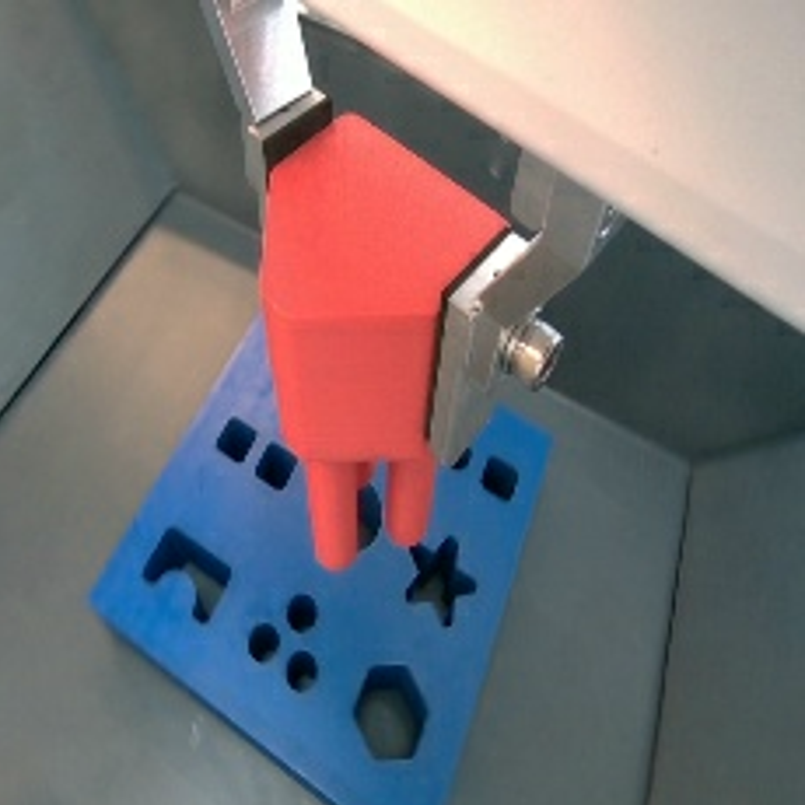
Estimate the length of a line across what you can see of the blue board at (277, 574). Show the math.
Actual span ≈ 23.5 cm
Endpoints: (133, 524), (492, 650)
Span in pixels = √((492 - 133)² + (650 - 524)²) = 380 px
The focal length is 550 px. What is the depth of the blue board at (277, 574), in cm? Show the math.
Depth = focal length · actual span / span in pixels = 550 · 23.5 / 380 = 34.0 cm
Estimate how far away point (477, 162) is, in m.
0.40
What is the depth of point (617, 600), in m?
0.40
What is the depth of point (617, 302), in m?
0.40
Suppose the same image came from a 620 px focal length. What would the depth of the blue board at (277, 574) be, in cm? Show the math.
Depth = focal length · actual span / span in pixels = 620 · 23.5 / 380 = 38.3 cm
